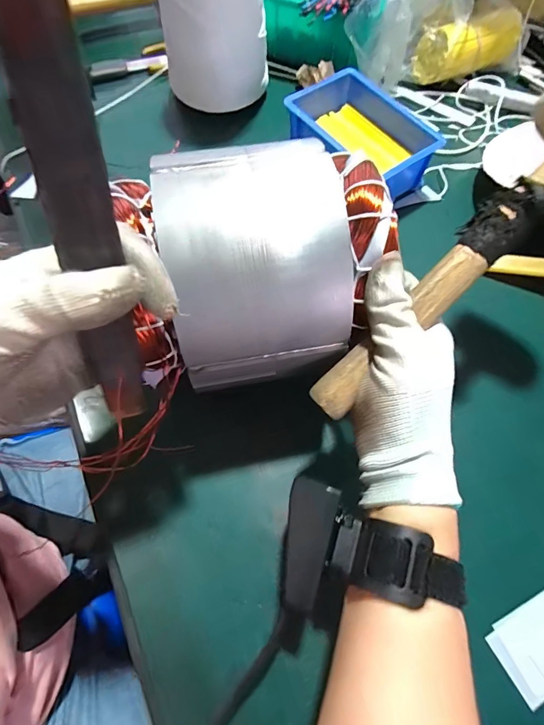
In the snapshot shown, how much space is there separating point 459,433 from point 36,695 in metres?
0.439

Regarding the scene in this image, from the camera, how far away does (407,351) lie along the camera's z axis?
0.690 feet

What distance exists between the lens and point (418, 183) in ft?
1.376

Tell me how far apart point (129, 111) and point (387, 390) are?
48.8 centimetres

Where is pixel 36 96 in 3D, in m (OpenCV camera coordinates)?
(-0.079, -0.089, 0.133)

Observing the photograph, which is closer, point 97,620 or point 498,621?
point 498,621

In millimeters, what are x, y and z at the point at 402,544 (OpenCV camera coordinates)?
(65, 91, 190)

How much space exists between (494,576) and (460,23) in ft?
1.854

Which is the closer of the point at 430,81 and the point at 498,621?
the point at 498,621

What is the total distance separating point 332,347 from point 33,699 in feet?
1.339

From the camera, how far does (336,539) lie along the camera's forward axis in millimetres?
217

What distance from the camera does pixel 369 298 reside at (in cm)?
22.2

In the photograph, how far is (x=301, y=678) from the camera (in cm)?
24.1

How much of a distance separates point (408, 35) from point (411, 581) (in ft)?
1.915

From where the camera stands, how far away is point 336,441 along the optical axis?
0.310 m

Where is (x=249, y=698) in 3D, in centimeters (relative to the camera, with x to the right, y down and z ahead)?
(-1.5, 21.4, 23.9)

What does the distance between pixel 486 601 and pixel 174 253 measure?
310mm

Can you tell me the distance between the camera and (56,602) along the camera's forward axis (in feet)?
1.541

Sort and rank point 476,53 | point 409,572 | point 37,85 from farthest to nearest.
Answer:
point 476,53
point 409,572
point 37,85

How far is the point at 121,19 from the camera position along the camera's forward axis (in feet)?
1.686

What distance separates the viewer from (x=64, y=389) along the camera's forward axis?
0.209 meters

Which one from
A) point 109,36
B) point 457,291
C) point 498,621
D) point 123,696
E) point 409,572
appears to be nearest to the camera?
point 409,572
